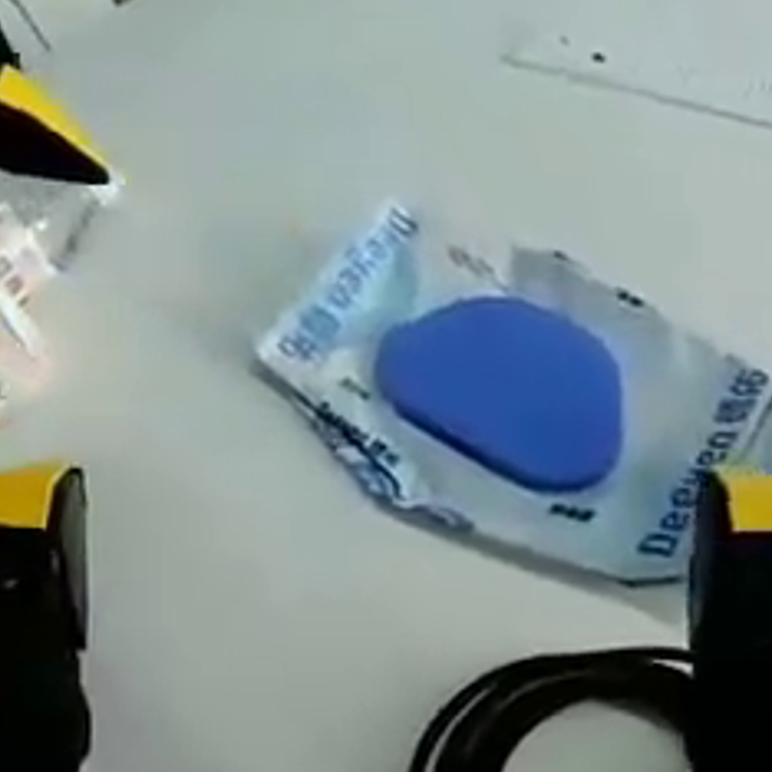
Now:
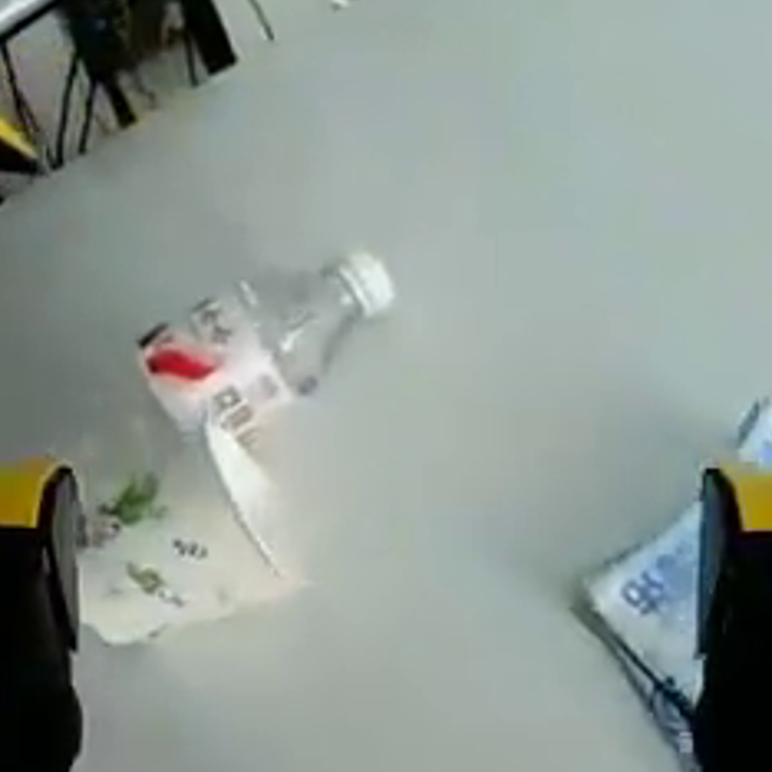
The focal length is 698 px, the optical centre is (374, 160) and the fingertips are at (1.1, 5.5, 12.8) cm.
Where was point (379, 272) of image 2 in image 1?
[136, 198]
